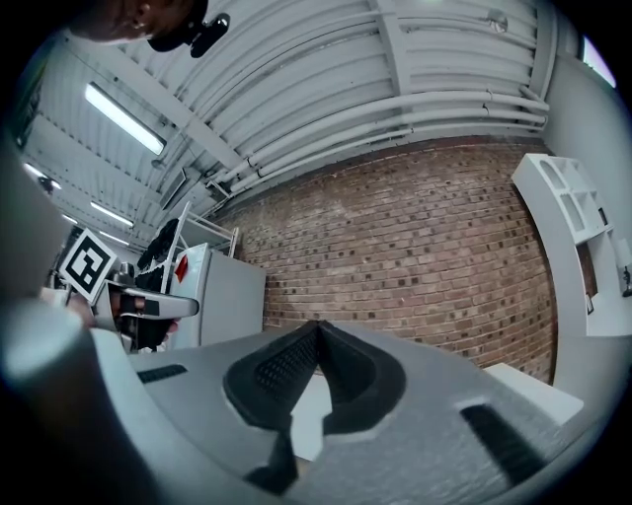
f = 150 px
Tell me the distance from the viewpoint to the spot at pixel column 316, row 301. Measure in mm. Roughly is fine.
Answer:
Roughly 988mm.
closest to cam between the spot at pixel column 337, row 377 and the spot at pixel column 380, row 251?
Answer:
The spot at pixel column 337, row 377.
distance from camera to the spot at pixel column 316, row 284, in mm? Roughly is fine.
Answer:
Roughly 1031mm.
